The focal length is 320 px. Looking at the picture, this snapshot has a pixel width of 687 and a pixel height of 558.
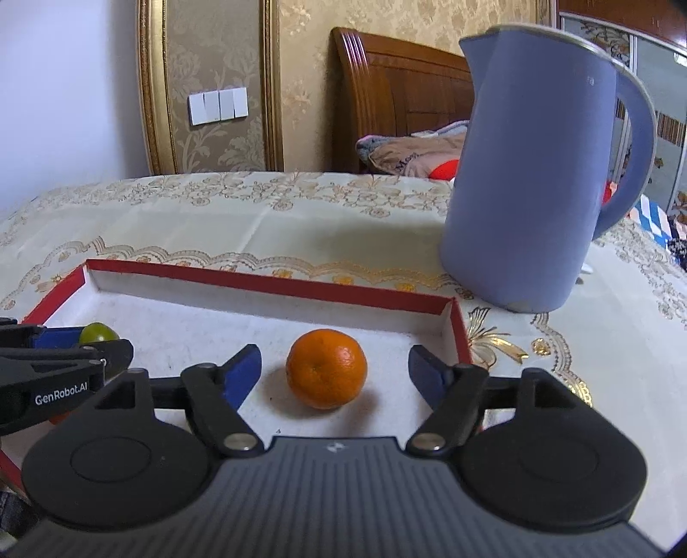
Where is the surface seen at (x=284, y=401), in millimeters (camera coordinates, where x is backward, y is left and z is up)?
(-176, 29, -76)

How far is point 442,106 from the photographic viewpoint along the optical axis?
1.229 m

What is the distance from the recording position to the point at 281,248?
0.320 m

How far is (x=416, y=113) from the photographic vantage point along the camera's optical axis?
1.150 metres

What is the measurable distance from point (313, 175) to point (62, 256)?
1.314 feet

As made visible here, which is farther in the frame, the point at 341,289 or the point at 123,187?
the point at 123,187

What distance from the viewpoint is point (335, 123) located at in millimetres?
1085

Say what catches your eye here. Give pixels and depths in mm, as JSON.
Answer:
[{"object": "orange", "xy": [326, 368], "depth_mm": 162}]

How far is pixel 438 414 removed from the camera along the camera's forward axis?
67 mm

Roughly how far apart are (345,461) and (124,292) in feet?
0.895

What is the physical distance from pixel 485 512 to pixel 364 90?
115.1 cm

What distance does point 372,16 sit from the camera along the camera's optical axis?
0.943 meters

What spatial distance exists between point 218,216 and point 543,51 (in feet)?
1.266

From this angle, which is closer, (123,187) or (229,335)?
(229,335)

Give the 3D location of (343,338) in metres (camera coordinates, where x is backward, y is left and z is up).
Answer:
(-0.172, -0.004, -0.036)

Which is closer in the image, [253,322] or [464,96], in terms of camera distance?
[253,322]

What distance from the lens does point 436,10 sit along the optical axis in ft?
3.530

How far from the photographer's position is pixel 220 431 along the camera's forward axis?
0.198 ft
